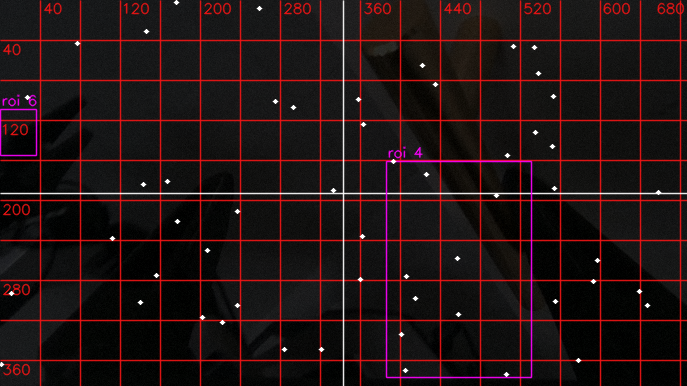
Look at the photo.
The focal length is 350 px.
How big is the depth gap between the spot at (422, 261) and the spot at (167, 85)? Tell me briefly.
I'd say 27.3 cm.
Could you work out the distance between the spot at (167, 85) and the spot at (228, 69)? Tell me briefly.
The distance is about 9.6 cm.
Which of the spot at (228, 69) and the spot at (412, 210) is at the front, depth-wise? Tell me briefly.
Looks like the spot at (228, 69).
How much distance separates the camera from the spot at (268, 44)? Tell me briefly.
Roughly 57.1 cm.
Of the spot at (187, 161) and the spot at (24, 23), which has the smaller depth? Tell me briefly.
It's the spot at (24, 23).
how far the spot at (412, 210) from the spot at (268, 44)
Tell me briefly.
That's roughly 53.1 cm.
